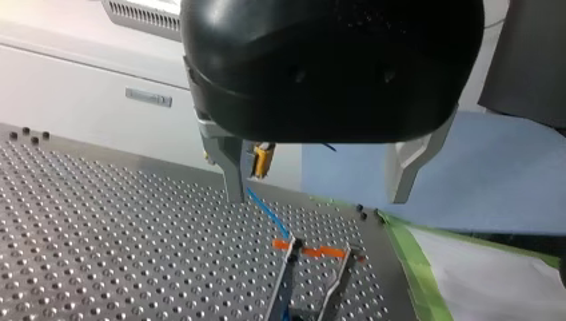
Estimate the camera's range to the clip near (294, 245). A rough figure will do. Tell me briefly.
The depth is 7 inches.
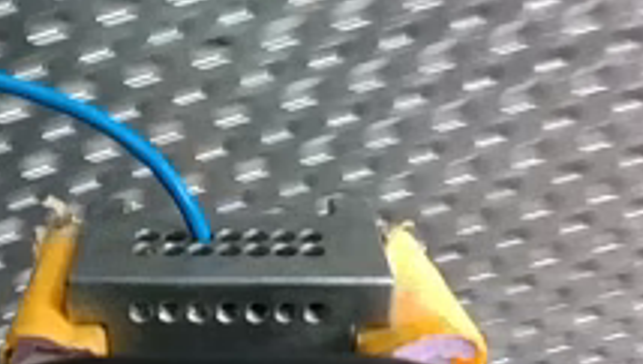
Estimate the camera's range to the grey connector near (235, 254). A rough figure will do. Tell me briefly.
The depth is 5 inches.
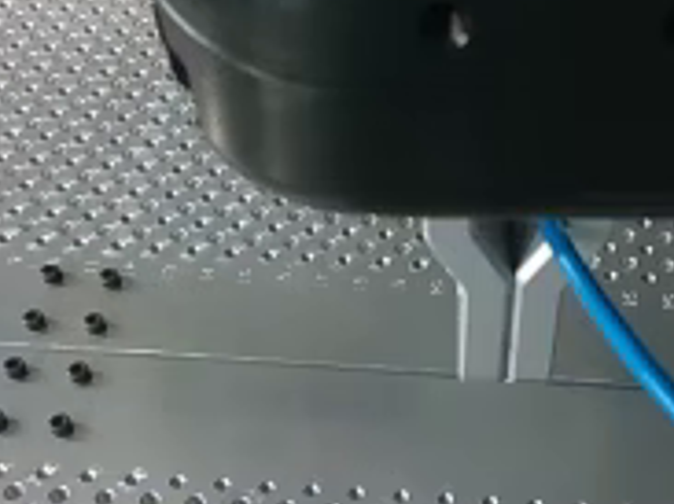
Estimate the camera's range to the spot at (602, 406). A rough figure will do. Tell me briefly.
The depth is 20 inches.
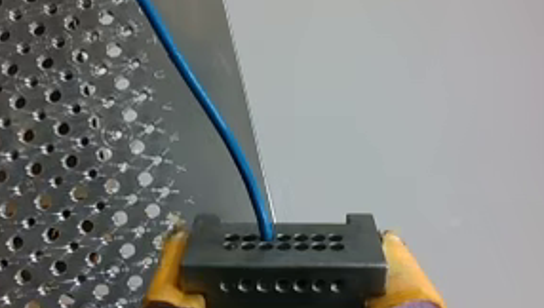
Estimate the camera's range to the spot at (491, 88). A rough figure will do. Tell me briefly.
The depth is 16 inches.
